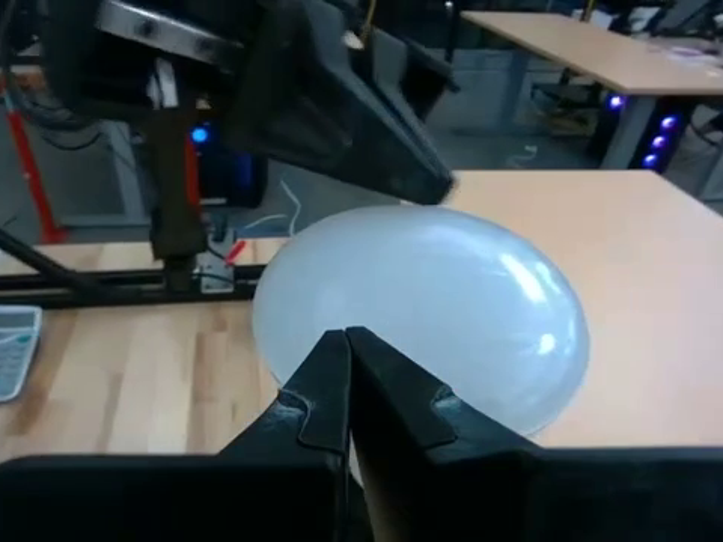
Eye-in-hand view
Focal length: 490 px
Question: How far does pixel (527, 112) sit from pixel (146, 255)? [cm] Digits only.
Answer: 375.8

Question: How far does pixel (288, 121) sit from pixel (628, 392)? [cm] Digits only.
Answer: 72.1

Question: How far does pixel (27, 337) sit from pixel (564, 208)? [cm] Digits only.
Answer: 109.1

Question: How far away from the viewer does pixel (146, 255) sit? [cm] Digits only.
Answer: 85.4

Question: What depth would a depth sensor at the camera report for pixel (628, 392)? [cm] Digits only.
Answer: 72.3

Question: From the camera, how far is pixel (527, 112)? [cm] Digits only.
Answer: 398.4

Question: Distance from camera to pixel (225, 161): does it exceed 300 cm?
Answer: nope

Question: please estimate depth for pixel (288, 121)
[cm] Digits only.
Answer: 16.5

